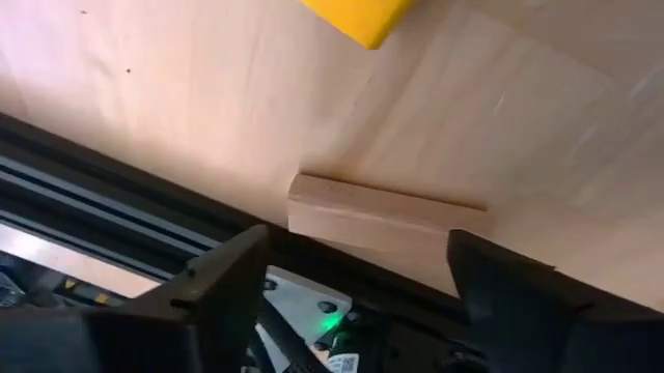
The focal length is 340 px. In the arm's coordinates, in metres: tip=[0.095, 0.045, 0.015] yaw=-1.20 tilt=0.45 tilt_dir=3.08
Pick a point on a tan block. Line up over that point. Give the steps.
Tan block: at (384, 217)
Spot straight below the gripper: (376, 183)
Gap right in the image ~ 0.005 m
Gap up in the image ~ -0.009 m
Image right, in the arm's axes = (cos(yaw), sin(yaw)) = (cos(-1.20), sin(-1.20)) = (0.362, -0.932)
Image up, in the arm's axes = (-sin(yaw), cos(yaw)) = (0.932, 0.362)
Move = gap right * image right + gap up * image up = 0.005 * (0.362, -0.932) + (-0.009) * (0.932, 0.362) = (-0.007, -0.008) m
Target = tip + move = (0.095, 0.045) + (-0.007, -0.008) = (0.088, 0.037) m
Distance to move = sqrt((-0.007)**2 + (-0.008)**2) = 0.011 m
Lined up to begin with (within 0.02 m)? 0.011 < 0.02, so yes
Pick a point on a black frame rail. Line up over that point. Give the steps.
Black frame rail: at (93, 177)
Spot straight below the gripper: (376, 183)
Gap right in the image ~ -0.130 m
Gap up in the image ~ -0.013 m
Image right, in the arm's axes = (cos(yaw), sin(yaw)) = (cos(-1.20), sin(-1.20)) = (0.362, -0.932)
Image up, in the arm's axes = (-sin(yaw), cos(yaw)) = (0.932, 0.362)
Move = gap right * image right + gap up * image up = -0.130 * (0.362, -0.932) + (-0.013) * (0.932, 0.362) = (-0.059, 0.116) m
Target = tip + move = (0.095, 0.045) + (-0.059, 0.116) = (0.036, 0.161) m
Distance to move = sqrt((-0.059)**2 + 0.116**2) = 0.130 m
Lined up to begin with (within 0.02 m)? 0.130 >= 0.02, so no
